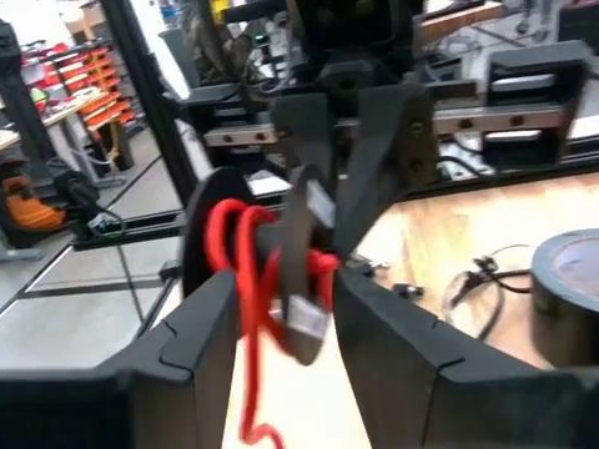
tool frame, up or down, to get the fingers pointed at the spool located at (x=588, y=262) down
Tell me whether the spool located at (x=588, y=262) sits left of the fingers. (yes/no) no
